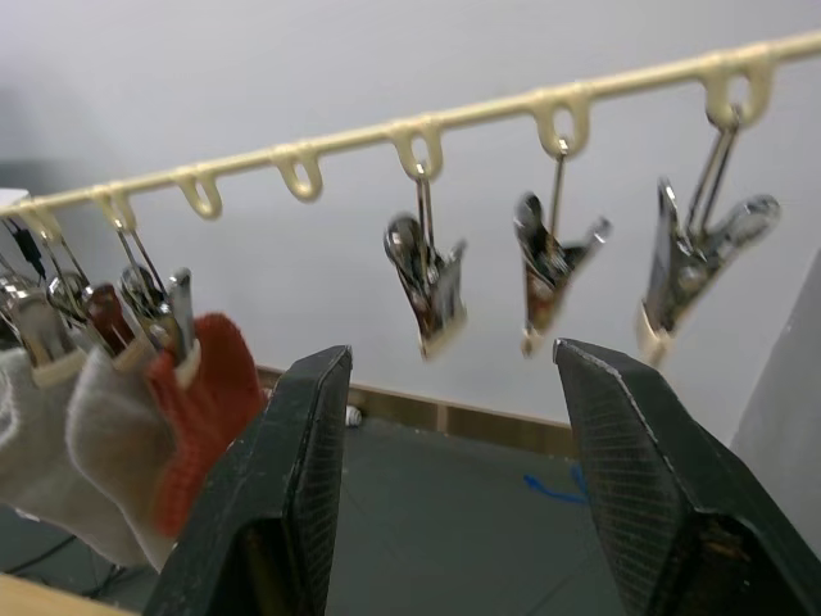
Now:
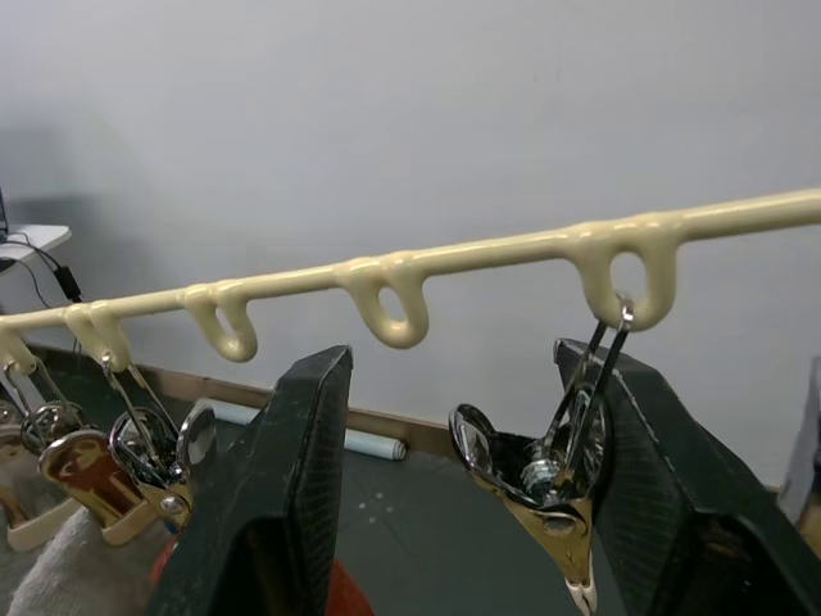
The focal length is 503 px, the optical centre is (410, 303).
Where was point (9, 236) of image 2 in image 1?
out of view
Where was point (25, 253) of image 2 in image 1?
out of view
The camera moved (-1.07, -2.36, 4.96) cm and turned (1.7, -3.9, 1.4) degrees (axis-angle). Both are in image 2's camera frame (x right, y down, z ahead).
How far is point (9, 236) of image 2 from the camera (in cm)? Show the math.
Same point in image 1: out of view, so can't triangulate
Depth by eye ≈ 93.5 cm
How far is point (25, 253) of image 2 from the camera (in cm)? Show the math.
Same point in image 1: out of view, so can't triangulate
Depth by eye ≈ 88.4 cm
